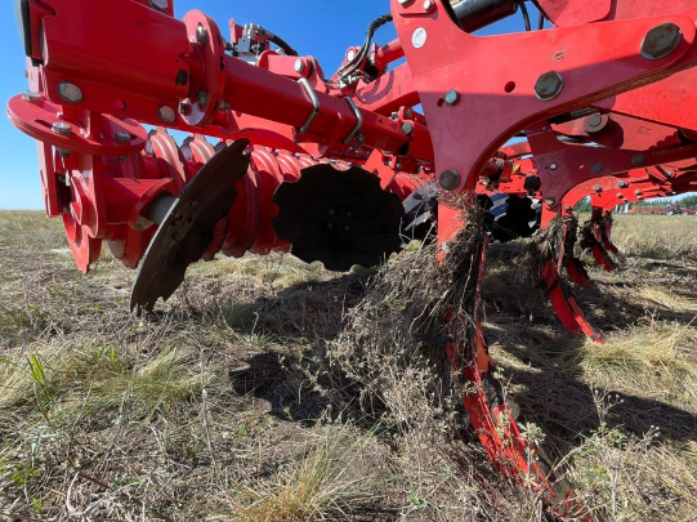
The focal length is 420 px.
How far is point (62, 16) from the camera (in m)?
0.670
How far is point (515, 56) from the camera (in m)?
0.784
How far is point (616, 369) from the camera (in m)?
1.370
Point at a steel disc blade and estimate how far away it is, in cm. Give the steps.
Position in the image: (190, 226)
Opposite edges: (133, 308), (245, 139)
Span in pixels = sqrt((245 - 133)^2 + (308 - 139)^2) = 203 px
Real span: about 48.0 cm
Depth = focal length * real span / span in pixels = 420 * 48.0 / 203 = 99.3 cm
